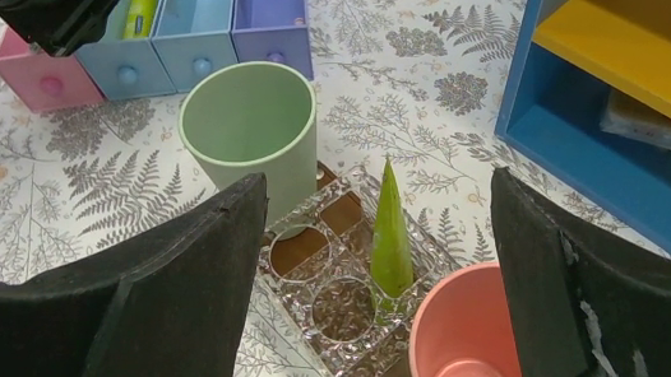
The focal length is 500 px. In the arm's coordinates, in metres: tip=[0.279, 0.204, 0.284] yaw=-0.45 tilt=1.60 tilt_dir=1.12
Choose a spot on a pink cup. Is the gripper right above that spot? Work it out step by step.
Pink cup: at (463, 359)
Going straight down, the gripper lands at: (386, 375)
Gap right in the image ≈ 0.053 m
Gap up in the image ≈ 0.018 m
Image right, in the arm's axes = (cos(yaw), sin(yaw)) = (cos(-0.45), sin(-0.45)) = (0.900, -0.435)
Image up, in the arm's axes = (-sin(yaw), cos(yaw)) = (0.435, 0.900)
Move = gap right · image right + gap up · image up = 0.053 · (0.900, -0.435) + 0.018 · (0.435, 0.900) = (0.056, -0.007) m
Goal = tip + move = (0.279, 0.204) + (0.056, -0.007) = (0.335, 0.197) m
Distance to move = √(0.056² + (-0.007)²) = 0.056 m
Lined up (within 0.02 m)? 0.056 ≥ 0.02, so no
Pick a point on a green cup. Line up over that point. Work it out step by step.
Green cup: at (248, 117)
Going straight down, the gripper lands at: (386, 375)
Gap right in the image ≈ -0.102 m
Gap up in the image ≈ 0.166 m
Image right, in the arm's axes = (cos(yaw), sin(yaw)) = (cos(-0.45), sin(-0.45)) = (0.900, -0.435)
Image up, in the arm's axes = (-sin(yaw), cos(yaw)) = (0.435, 0.900)
Move = gap right · image right + gap up · image up = -0.102 · (0.900, -0.435) + 0.166 · (0.435, 0.900) = (-0.020, 0.194) m
Goal = tip + move = (0.279, 0.204) + (-0.020, 0.194) = (0.259, 0.398) m
Distance to move = √((-0.020)² + 0.194²) = 0.195 m
Lined up before moving (within 0.02 m)? 0.195 ≥ 0.02, so no
